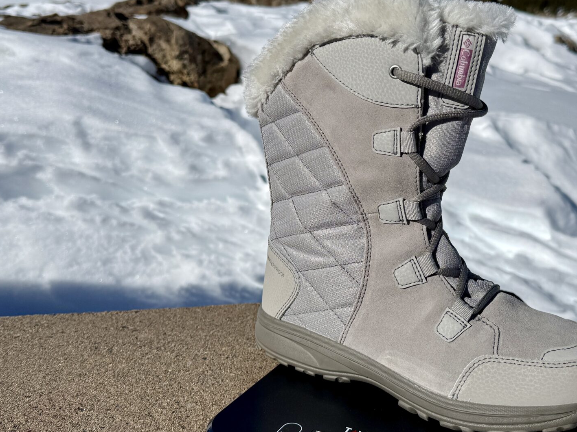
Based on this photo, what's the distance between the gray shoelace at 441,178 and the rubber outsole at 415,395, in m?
0.152 m
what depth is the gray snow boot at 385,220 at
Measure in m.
0.490 m
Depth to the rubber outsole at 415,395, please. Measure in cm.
47.4 cm
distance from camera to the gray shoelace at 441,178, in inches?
19.6 in
